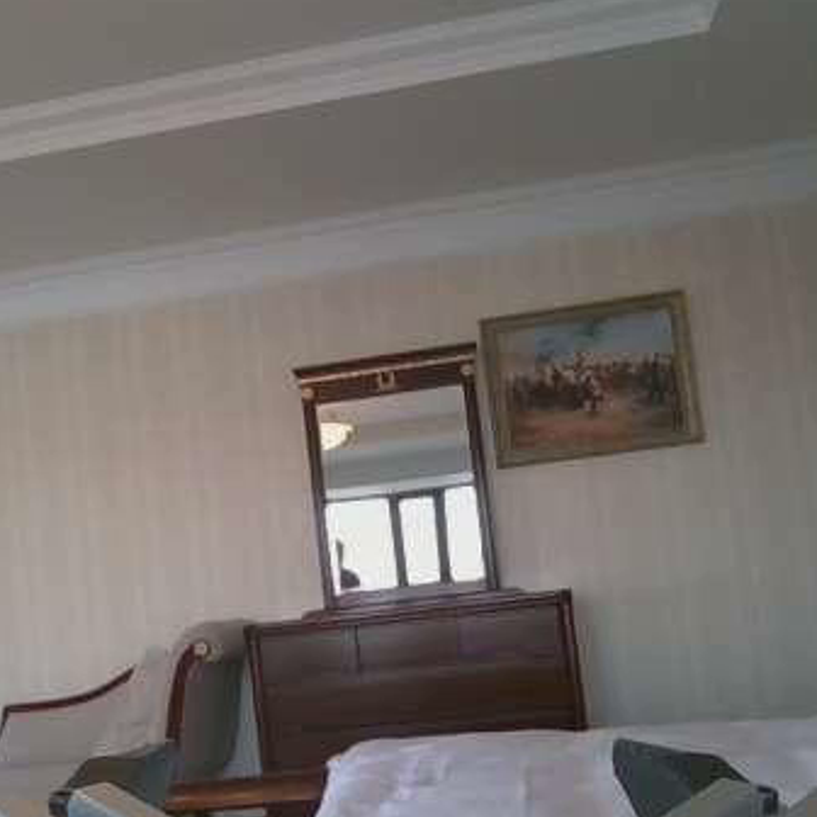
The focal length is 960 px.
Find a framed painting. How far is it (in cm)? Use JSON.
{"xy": [587, 380], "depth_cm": 370.8}
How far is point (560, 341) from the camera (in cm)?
372.7
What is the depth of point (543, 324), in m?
3.739
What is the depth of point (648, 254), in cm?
370.9
